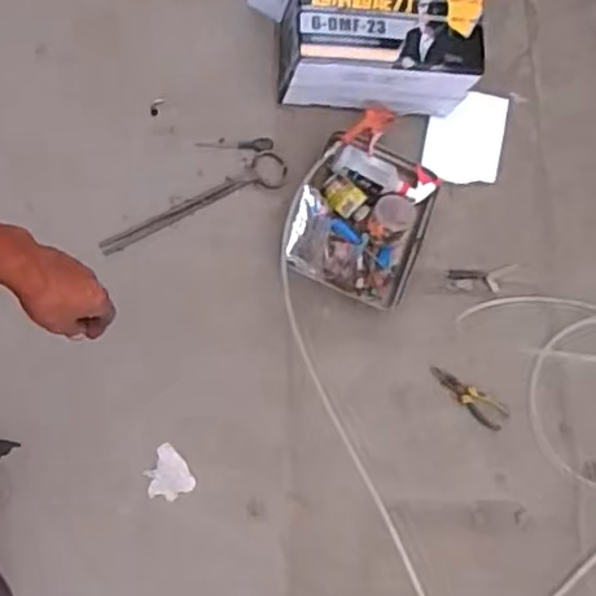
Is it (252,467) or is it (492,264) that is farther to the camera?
(492,264)

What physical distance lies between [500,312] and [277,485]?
0.628m

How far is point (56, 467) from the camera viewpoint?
4.585 ft

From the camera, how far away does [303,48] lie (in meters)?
1.586

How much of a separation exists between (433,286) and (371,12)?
0.594 metres

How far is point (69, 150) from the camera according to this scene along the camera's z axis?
1574 millimetres

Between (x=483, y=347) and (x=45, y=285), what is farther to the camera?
(x=483, y=347)

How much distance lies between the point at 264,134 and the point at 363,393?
0.607 meters

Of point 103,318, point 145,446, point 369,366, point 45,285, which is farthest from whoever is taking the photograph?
point 369,366

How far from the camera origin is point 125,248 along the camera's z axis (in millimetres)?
1549

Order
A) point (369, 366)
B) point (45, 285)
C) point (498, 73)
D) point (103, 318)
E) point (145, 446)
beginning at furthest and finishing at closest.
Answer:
point (498, 73) → point (369, 366) → point (145, 446) → point (103, 318) → point (45, 285)

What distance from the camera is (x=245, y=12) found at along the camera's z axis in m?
1.757

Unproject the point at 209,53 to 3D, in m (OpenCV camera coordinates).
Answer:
(-0.213, -0.555, 1.714)

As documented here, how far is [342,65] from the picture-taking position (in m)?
1.609

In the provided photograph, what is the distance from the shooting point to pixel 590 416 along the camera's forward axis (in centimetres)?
166.4

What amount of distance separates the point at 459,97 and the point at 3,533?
4.326 ft

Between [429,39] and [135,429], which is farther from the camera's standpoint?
[429,39]

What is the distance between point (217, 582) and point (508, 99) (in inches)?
50.07

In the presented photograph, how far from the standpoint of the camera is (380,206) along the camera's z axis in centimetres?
168.3

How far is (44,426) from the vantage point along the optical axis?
1.409m

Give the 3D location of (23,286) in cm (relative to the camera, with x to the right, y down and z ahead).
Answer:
(-23.7, -1.0, 60.6)

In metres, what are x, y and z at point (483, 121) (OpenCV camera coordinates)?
(0.398, -0.396, 1.840)

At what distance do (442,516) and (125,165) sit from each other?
1003mm
